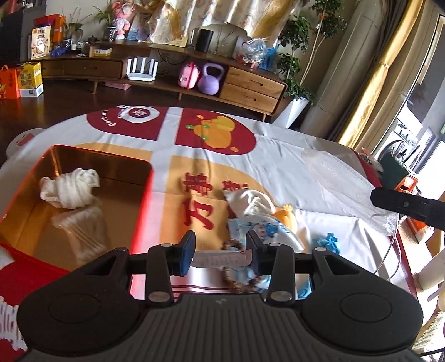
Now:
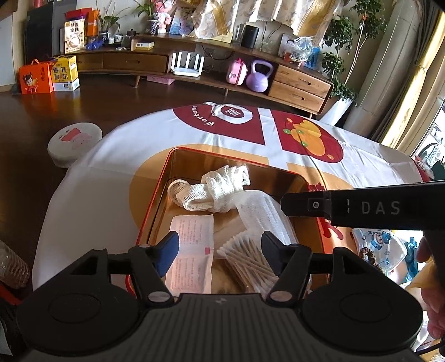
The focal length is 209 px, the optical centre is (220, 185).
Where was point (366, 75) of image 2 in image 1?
[324, 75]
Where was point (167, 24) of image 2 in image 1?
[125, 30]
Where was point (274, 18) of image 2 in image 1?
[228, 21]
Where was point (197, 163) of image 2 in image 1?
[70, 156]
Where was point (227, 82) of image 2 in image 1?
[178, 85]
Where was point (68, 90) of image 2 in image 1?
[33, 96]
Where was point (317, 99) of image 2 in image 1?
[270, 100]
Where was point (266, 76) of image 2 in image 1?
[217, 79]
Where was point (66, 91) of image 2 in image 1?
[30, 97]
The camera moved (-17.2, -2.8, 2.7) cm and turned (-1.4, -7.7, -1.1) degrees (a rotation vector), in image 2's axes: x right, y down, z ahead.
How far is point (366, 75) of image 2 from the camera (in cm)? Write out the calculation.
In image 1: (324, 75)
Lens distortion: too large to triangulate
Depth ≈ 143.6 cm
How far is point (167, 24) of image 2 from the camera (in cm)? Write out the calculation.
In image 1: (125, 30)
Lens distortion: too large to triangulate
Depth ≈ 136.3 cm
